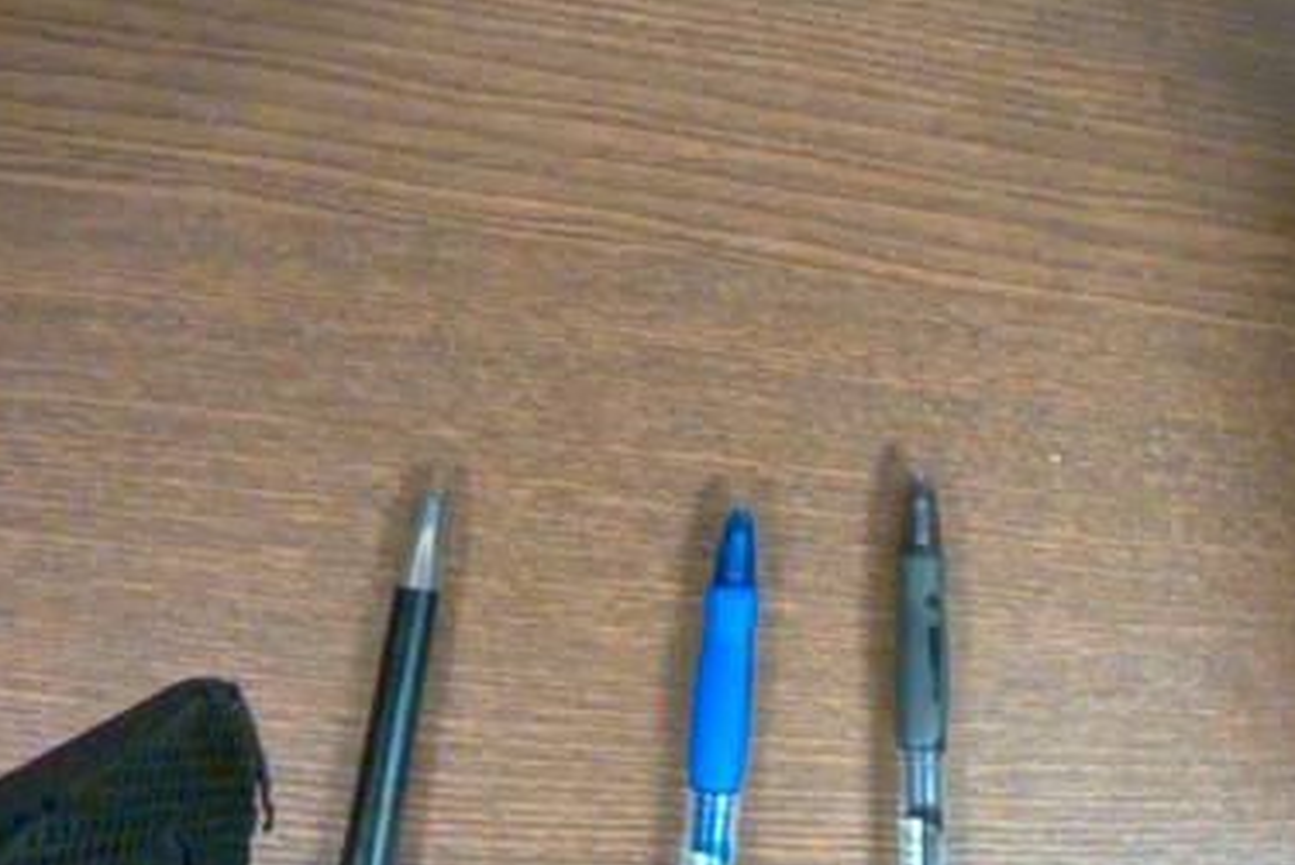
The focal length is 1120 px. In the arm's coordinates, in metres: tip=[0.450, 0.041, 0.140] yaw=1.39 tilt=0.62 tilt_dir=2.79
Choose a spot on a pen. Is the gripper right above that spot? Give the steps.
Pen: at (731, 597)
Going straight down, the gripper lands at: (732, 606)
Error right in the picture ≈ 0.000 m
Error up in the picture ≈ 0.001 m
Picture right, in the arm's axes = (cos(yaw), sin(yaw)) = (cos(1.39), sin(1.39)) = (0.180, 0.984)
Picture up, in the arm's axes = (-sin(yaw), cos(yaw)) = (-0.984, 0.180)
Move = error right * picture right + error up * picture up = 0.000 * (0.180, 0.984) + 0.001 * (-0.984, 0.180) = (-0.001, 0.000) m
Goal = tip + move = (0.450, 0.041) + (-0.001, 0.000) = (0.449, 0.041) m
Length of the move = sqrt((-0.001)^2 + 0.000^2) = 0.001 m
Lined up (within 0.02 m)? 0.001 < 0.02, so yes
